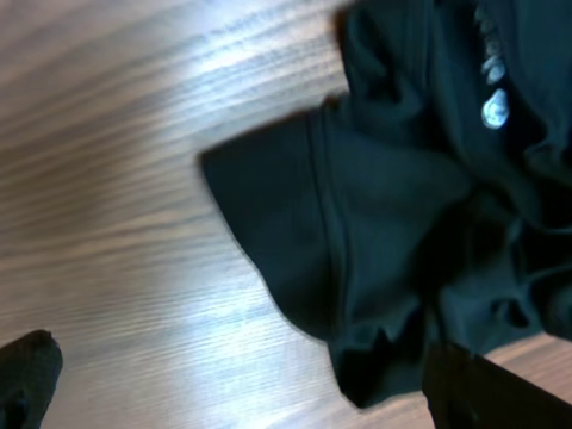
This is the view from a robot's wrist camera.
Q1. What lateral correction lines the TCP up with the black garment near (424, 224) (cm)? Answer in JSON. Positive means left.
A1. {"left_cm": -9.9}

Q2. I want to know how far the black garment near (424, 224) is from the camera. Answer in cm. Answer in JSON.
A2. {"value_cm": 20.8}

